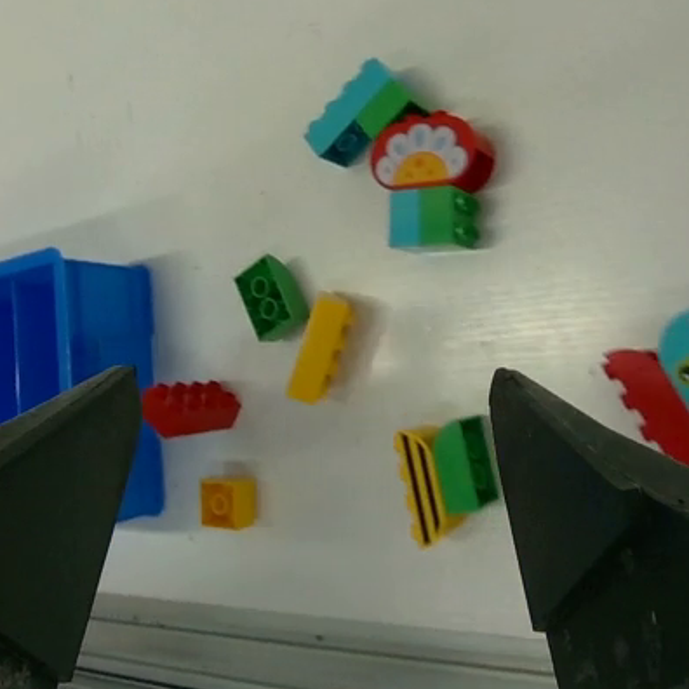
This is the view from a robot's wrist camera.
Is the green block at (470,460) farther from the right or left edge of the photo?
left
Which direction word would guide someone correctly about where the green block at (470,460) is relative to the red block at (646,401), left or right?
left
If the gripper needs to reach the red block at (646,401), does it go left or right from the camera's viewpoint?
right
